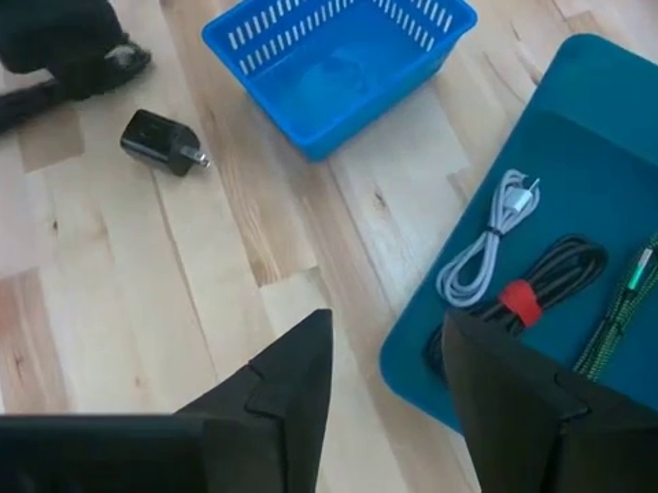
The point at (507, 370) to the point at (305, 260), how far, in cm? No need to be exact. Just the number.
24
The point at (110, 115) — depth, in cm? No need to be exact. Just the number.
35
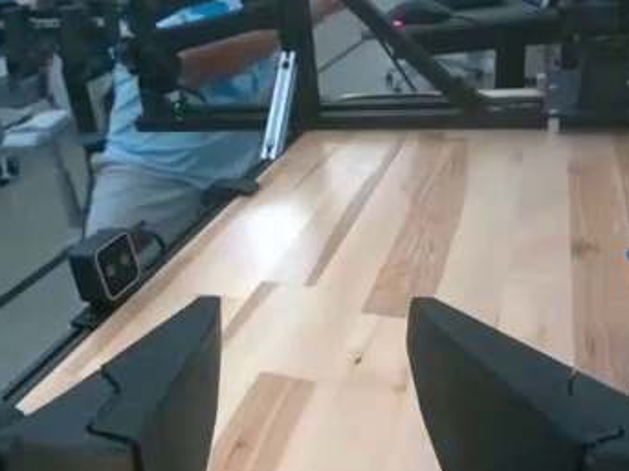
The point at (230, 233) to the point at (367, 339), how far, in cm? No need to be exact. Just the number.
21
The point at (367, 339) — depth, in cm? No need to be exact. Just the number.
40
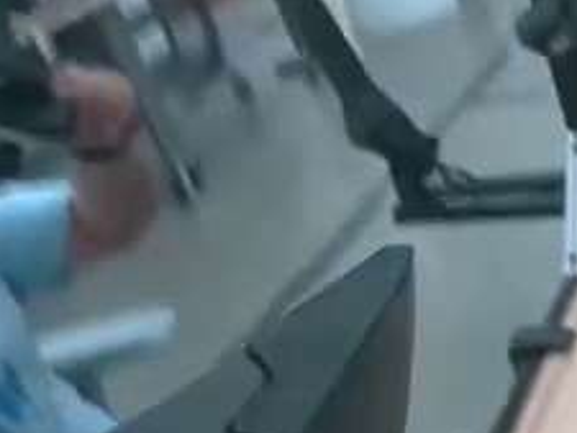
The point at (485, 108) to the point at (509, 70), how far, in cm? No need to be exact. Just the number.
45
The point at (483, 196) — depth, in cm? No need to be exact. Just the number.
101
